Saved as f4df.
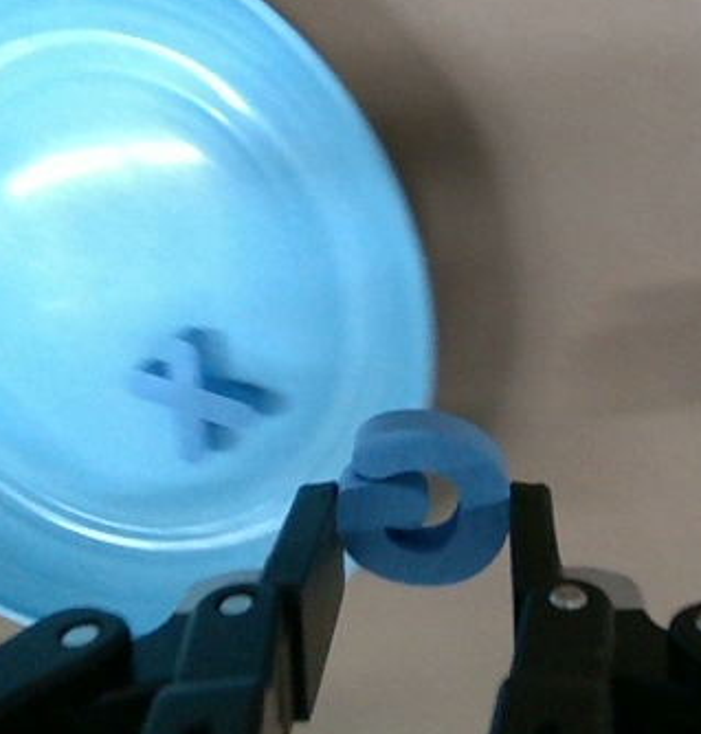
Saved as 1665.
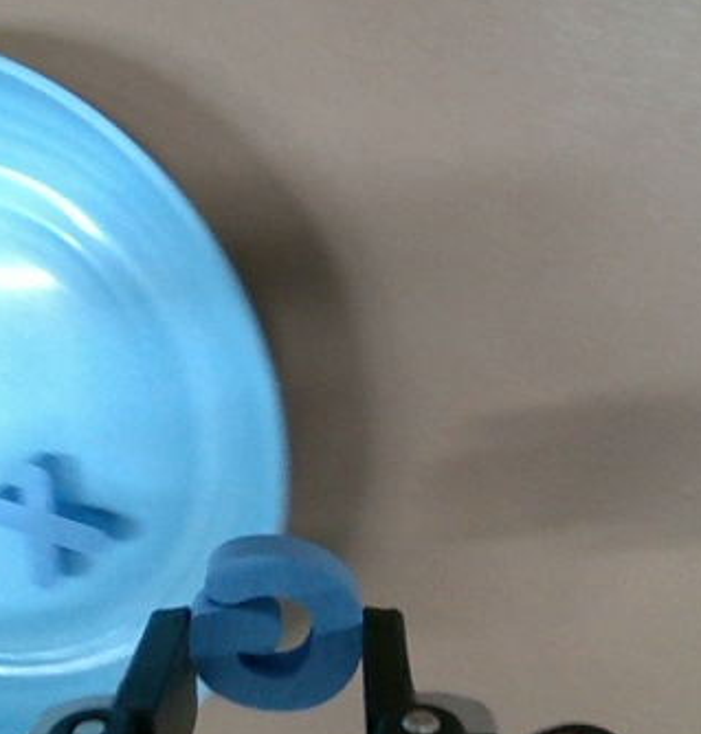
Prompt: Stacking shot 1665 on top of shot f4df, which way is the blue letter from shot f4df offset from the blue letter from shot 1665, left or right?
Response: Right

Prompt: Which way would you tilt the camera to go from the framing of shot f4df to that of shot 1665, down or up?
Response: Up

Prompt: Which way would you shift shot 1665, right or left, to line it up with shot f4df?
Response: Right

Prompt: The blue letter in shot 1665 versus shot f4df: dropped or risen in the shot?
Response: Dropped

